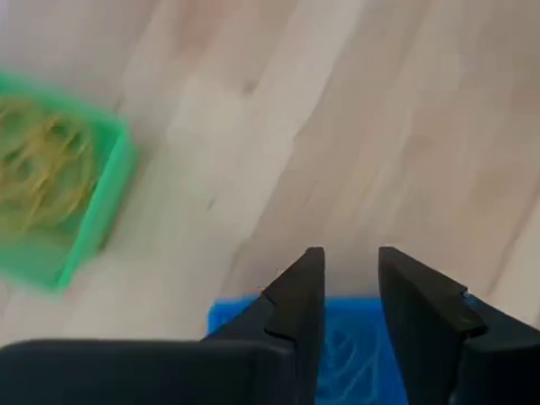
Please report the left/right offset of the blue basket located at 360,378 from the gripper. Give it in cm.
Right 2.2 cm.

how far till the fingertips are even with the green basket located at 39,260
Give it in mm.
119 mm.

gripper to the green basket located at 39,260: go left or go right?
Left.

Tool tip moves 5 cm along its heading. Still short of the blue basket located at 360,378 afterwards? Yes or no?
Yes.

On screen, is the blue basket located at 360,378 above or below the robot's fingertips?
Below.

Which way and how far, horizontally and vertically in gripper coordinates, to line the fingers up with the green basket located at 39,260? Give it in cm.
Left 19.8 cm, down 6.2 cm.

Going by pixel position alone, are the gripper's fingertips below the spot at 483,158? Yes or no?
Yes.

